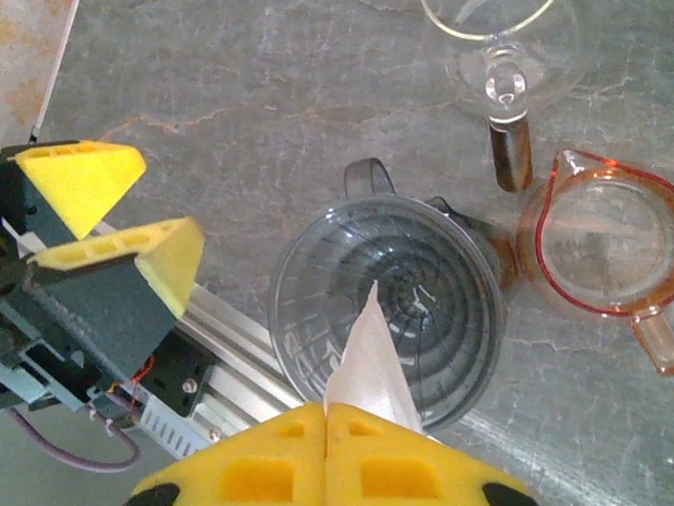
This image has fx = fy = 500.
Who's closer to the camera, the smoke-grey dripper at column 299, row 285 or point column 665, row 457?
the smoke-grey dripper at column 299, row 285
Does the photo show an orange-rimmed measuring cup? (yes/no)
yes
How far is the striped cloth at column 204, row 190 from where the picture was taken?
no striped cloth in this image
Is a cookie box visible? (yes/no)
no
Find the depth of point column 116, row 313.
18.4 centimetres
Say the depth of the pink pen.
no pink pen in this image
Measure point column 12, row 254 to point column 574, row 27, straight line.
36.3 centimetres
